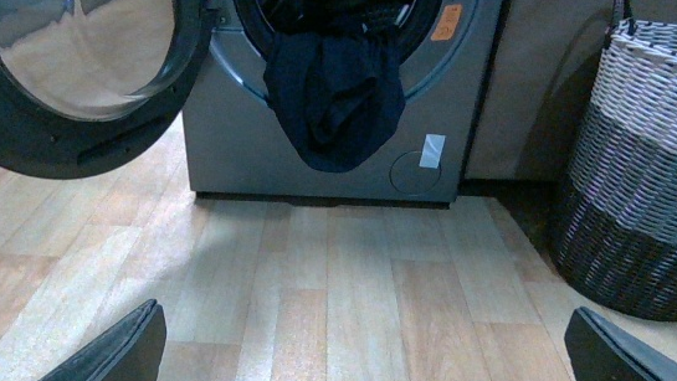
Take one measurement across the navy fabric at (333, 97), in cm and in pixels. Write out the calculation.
Real size ≈ 25.7 cm
Endpoints: (275, 110), (400, 84)
Apparent size = √((400 − 275)² + (110 − 84)²) = 128 px
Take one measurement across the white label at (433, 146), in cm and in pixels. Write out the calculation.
Real size ≈ 8.2 cm
Endpoints: (429, 168), (436, 134)
Apparent size = √((436 − 429)² + (168 − 134)²) = 35 px
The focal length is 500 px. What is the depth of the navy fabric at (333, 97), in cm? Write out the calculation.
Depth = focal length × real size ÷ apparent size = 500 × 25.7 ÷ 128 = 100.4 cm
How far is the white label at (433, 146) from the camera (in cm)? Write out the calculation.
Depth = focal length × real size ÷ apparent size = 500 × 8.2 ÷ 35 = 117.1 cm
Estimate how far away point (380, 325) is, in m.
0.866
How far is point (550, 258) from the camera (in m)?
1.055
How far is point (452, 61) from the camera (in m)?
1.004
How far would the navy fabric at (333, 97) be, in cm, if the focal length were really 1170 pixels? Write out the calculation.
Depth = focal length × real size ÷ apparent size = 1170 × 25.7 ÷ 128 = 234.9 cm
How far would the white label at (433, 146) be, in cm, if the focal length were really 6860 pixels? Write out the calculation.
Depth = focal length × real size ÷ apparent size = 6860 × 8.2 ÷ 35 = 1607.2 cm
